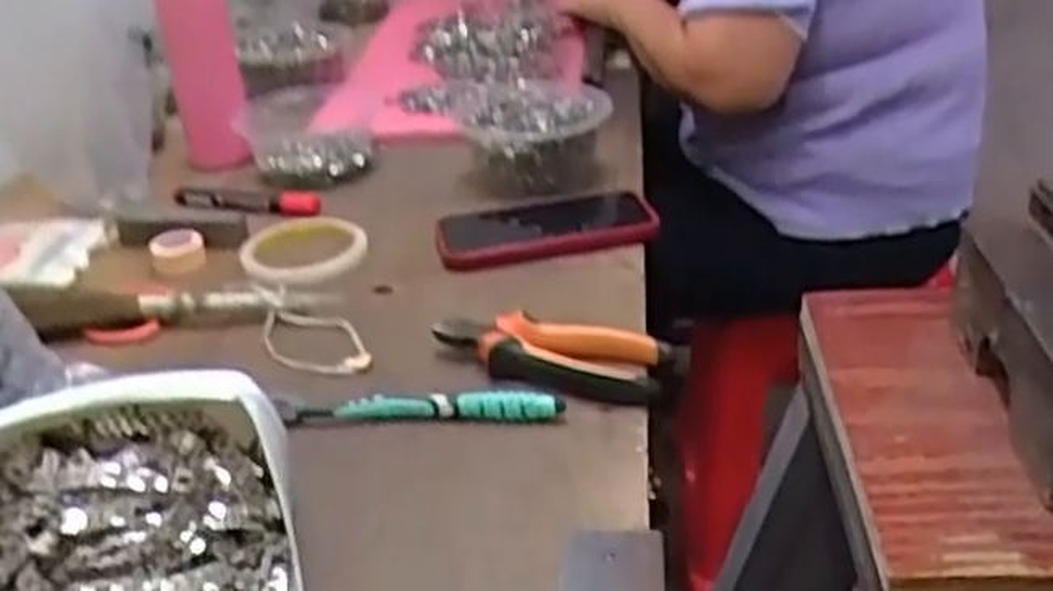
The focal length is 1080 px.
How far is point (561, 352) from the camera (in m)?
0.653
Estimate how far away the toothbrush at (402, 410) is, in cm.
63.3
